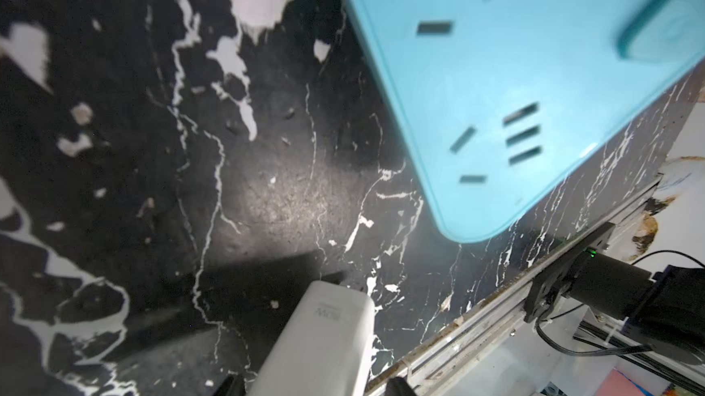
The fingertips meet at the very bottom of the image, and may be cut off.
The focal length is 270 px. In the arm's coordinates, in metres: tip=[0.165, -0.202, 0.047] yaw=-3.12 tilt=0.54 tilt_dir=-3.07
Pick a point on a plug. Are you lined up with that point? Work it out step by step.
Plug: pixel (316, 379)
Going straight down, the gripper lands at: (317, 391)
Offset right in the picture ~ -0.001 m
Offset up in the picture ~ 0.007 m
Picture right, in the arm's axes = (cos(yaw), sin(yaw)) = (cos(-3.12), sin(-3.12)) = (-1.000, -0.022)
Picture up, in the arm's axes = (-sin(yaw), cos(yaw)) = (0.022, -1.000)
Move = offset right * picture right + offset up * picture up = -0.001 * (-1.000, -0.022) + 0.007 * (0.022, -1.000) = (0.001, -0.007) m
Target = tip + move = (0.165, -0.202) + (0.001, -0.007) = (0.166, -0.209) m
Distance to move = sqrt(0.001**2 + (-0.007)**2) = 0.007 m
Lined up (within 0.02 m)? 0.007 < 0.02, so yes
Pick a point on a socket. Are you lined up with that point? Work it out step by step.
Socket: pixel (505, 105)
Going straight down, the gripper lands at: (317, 391)
Offset right in the picture ~ 0.048 m
Offset up in the picture ~ 0.085 m
Picture right, in the arm's axes = (cos(yaw), sin(yaw)) = (cos(-3.12), sin(-3.12)) = (-1.000, -0.022)
Picture up, in the arm's axes = (-sin(yaw), cos(yaw)) = (0.022, -1.000)
Move = offset right * picture right + offset up * picture up = 0.048 * (-1.000, -0.022) + 0.085 * (0.022, -1.000) = (-0.046, -0.086) m
Target = tip + move = (0.165, -0.202) + (-0.046, -0.086) = (0.119, -0.288) m
Distance to move = sqrt((-0.046)**2 + (-0.086)**2) = 0.098 m
Lined up (within 0.02 m)? 0.098 >= 0.02, so no
